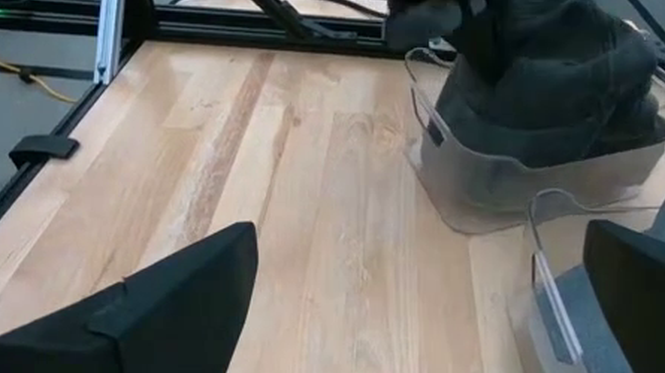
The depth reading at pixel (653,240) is 8.8 cm.
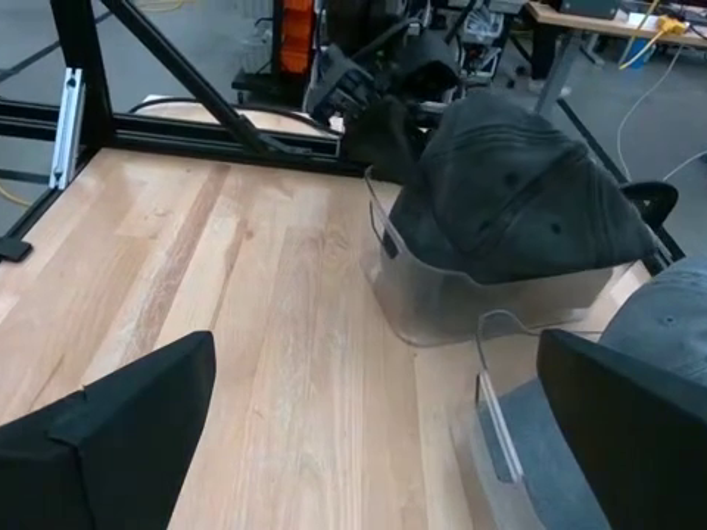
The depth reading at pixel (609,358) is 9.0 cm.
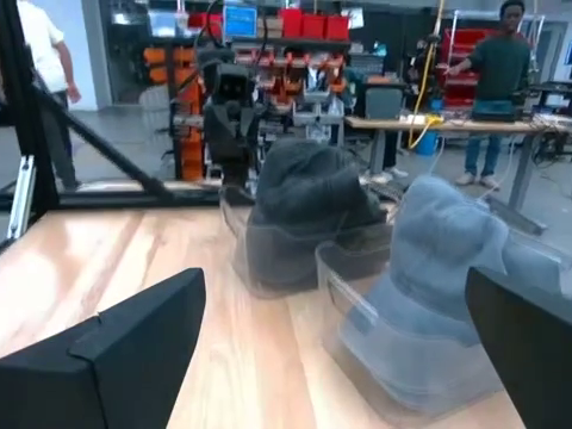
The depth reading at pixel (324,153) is 50.2 cm.
